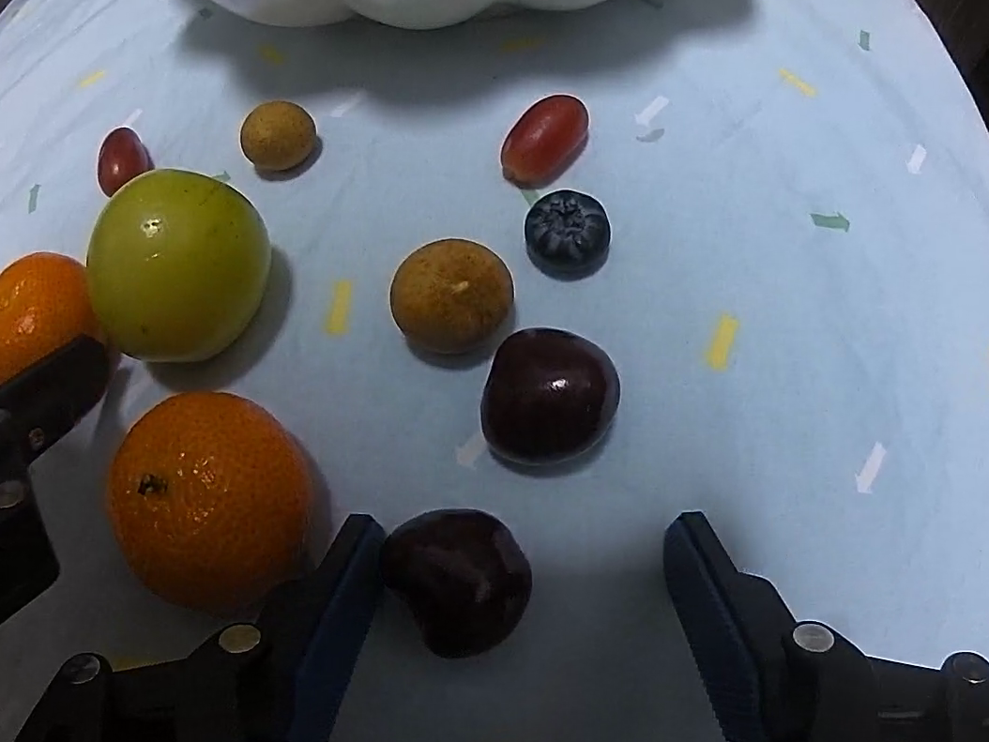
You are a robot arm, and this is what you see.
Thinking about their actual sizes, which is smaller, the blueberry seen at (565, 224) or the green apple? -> The blueberry
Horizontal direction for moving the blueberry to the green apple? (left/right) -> Left
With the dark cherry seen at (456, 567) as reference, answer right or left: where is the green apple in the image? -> Left
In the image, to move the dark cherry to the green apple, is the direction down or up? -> Up
